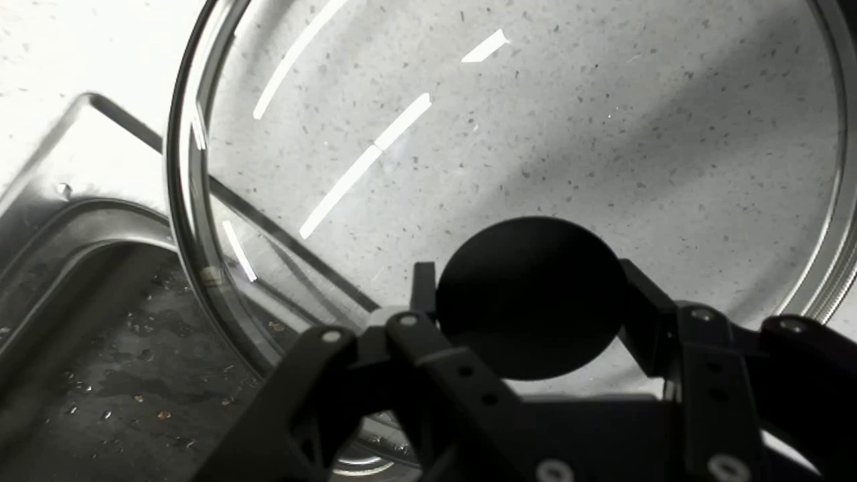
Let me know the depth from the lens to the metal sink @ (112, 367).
45.5 centimeters
